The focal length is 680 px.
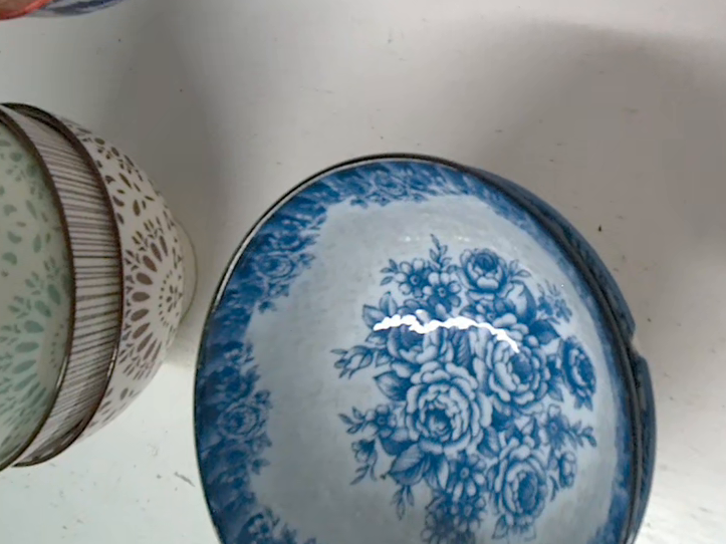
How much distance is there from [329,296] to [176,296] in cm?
7.4

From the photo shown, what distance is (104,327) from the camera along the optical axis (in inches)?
9.13

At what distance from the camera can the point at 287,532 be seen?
199mm

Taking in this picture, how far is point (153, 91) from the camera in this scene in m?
0.303

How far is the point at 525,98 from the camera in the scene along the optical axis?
0.693 ft

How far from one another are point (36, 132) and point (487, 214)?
0.146 metres

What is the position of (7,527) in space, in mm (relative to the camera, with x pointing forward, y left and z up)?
(369, 155, -108)

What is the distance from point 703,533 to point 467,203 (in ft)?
0.387

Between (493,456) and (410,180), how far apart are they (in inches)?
3.26

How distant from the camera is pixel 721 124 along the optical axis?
17.7 cm

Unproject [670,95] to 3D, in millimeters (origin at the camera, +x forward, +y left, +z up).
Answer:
(185, -92, 49)

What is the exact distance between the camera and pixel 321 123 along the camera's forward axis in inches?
10.11

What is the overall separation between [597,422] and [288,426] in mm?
90

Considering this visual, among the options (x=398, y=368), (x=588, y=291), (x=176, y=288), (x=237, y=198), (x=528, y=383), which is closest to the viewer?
(x=588, y=291)

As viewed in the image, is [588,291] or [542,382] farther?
[542,382]

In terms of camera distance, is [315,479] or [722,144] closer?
[722,144]

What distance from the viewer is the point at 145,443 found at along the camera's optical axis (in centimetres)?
31.7

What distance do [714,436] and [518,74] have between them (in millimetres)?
121

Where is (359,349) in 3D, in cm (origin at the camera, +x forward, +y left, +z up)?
(21.7, -0.2, -2.2)

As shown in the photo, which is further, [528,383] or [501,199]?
[528,383]

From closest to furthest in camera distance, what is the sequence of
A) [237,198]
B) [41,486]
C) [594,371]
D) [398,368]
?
[594,371] < [398,368] < [237,198] < [41,486]

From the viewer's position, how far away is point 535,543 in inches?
7.04

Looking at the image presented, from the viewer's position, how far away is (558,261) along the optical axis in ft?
0.479
